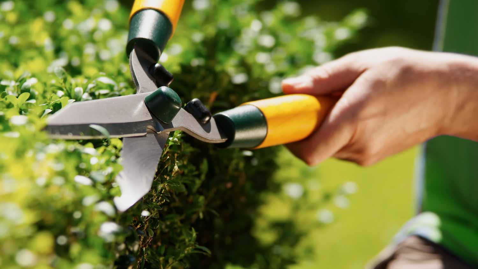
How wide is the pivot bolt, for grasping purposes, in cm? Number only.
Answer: 2.6
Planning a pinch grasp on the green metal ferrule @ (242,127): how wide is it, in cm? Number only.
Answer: 3.9
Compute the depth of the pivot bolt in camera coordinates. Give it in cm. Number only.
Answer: 53.8
